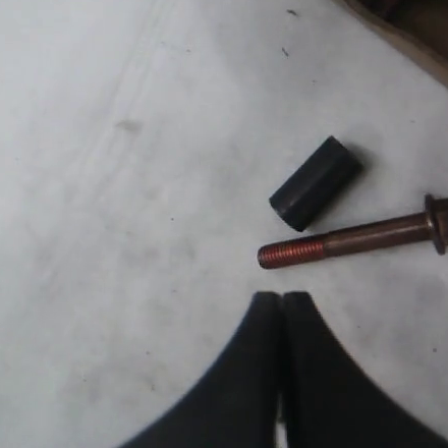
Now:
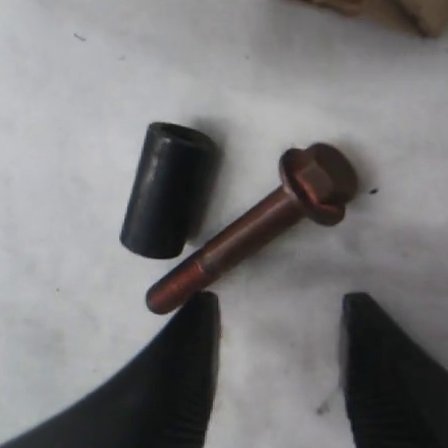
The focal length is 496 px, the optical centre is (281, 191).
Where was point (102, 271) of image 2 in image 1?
[222, 220]
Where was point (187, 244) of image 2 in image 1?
[310, 227]
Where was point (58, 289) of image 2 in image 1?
[174, 220]
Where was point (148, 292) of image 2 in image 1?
[261, 248]
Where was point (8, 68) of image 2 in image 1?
[210, 46]
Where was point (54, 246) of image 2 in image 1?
[187, 187]
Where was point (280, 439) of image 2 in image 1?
hidden
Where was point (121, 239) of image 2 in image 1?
[270, 201]
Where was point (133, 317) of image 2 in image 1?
[234, 263]
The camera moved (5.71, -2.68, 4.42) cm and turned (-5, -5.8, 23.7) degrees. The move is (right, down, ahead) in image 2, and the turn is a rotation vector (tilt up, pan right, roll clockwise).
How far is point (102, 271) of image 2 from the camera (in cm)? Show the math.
Same point in image 1: (222, 220)
Lens distortion: small
Without the rotation = (222, 220) rotated by (5, 5.8, -23.7) degrees = (279, 189)
Shift in x = 279 - 102 = 177 px
Pixels from centre = 279 - 281 = -2 px
Depth = (focal length × move right - pixels from centre × move ahead) / shift = (496 × 5.71 - (-2) × 4.42) / 177 = (2832.16 - (-8.84)) / 177 = 2841 / 177 = 16.1 cm
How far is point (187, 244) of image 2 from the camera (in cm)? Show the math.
Same point in image 1: (310, 227)
Lens distortion: small
Without the rotation = (310, 227) rotated by (5, 5.8, -23.7) degrees = (363, 160)
Shift in x = 363 - 187 = 176 px
Pixels from centre = 363 - 281 = 82 px
Depth = (focal length × move right - pixels from centre × move ahead) / shift = (496 × 5.71 - 82 × 4.42) / 176 = (2832.16 - 362.44) / 176 = 2469.72 / 176 = 14.0 cm
